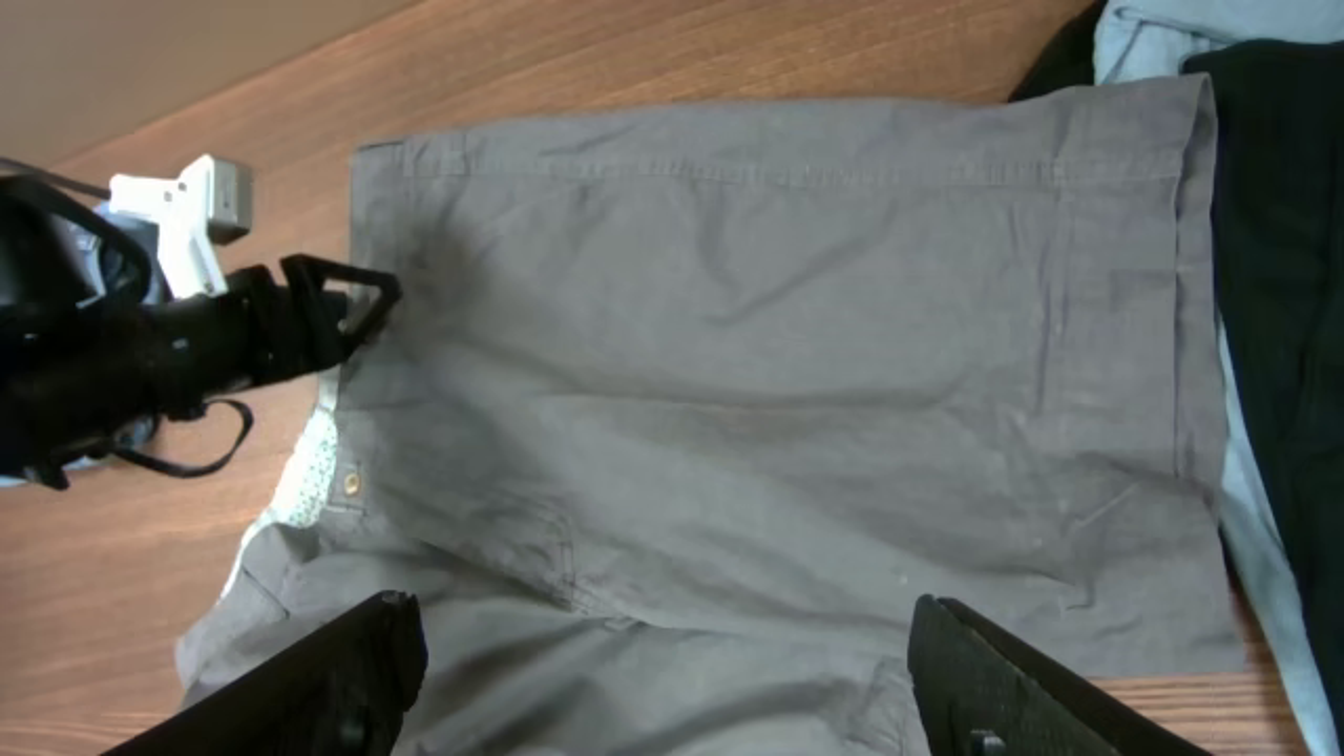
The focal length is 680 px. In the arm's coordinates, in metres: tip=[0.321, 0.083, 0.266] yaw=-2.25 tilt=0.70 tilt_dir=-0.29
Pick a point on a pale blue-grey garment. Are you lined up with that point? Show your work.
Pale blue-grey garment: pixel (1156, 32)
Spot straight below the gripper: (828, 551)
Error right in the picture ≈ 0.167 m
Error up in the picture ≈ 0.244 m
Picture right, in the arm's axes = (cos(yaw), sin(yaw)) = (cos(-2.25), sin(-2.25)) = (-0.628, -0.778)
Picture up, in the arm's axes = (-sin(yaw), cos(yaw)) = (0.778, -0.628)
Move = error right × picture right + error up × picture up = 0.167 × (-0.628, -0.778) + 0.244 × (0.778, -0.628) = (0.085, -0.283) m
New position = tip + move = (0.321, 0.083) + (0.085, -0.283) = (0.406, -0.200) m
Distance to move = √(0.085² + (-0.283)²) = 0.295 m
Lined up (within 0.02 m)? 0.295 ≥ 0.02, so no
